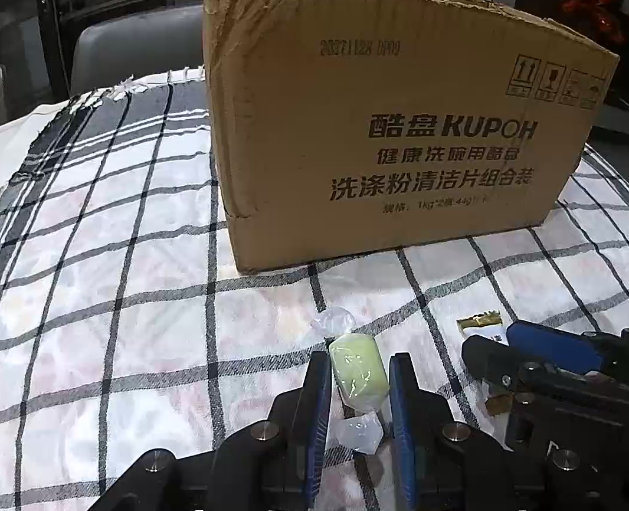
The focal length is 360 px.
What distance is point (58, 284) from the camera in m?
0.20

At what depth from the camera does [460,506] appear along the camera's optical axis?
0.06m

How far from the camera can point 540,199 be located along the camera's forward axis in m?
0.22

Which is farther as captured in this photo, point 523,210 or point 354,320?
point 523,210

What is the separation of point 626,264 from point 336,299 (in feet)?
0.81

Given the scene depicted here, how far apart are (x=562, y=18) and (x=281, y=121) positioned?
8.971 feet

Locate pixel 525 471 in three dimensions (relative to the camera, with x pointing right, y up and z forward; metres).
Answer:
(0.046, -0.049, 0.060)

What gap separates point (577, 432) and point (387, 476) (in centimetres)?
8.6

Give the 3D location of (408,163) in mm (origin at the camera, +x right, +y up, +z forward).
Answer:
(46, 46, 172)

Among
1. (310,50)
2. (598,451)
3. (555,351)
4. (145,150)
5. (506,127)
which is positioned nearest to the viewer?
(598,451)

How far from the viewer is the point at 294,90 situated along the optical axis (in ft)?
0.43

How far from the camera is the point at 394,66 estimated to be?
0.432 feet

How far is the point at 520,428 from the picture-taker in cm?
8.6

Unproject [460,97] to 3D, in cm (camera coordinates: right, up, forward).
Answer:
(6.6, 7.5, 14.8)

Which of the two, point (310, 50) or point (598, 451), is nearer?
point (598, 451)

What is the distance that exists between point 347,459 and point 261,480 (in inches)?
3.27

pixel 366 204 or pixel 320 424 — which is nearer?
pixel 320 424

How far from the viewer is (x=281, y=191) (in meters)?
0.17

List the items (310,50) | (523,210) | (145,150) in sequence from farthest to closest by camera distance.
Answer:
(145,150) → (523,210) → (310,50)

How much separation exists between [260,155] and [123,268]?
0.13 meters

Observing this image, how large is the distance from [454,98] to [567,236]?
0.18 m

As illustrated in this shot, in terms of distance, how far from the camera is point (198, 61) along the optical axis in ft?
1.71

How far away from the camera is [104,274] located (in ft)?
0.69
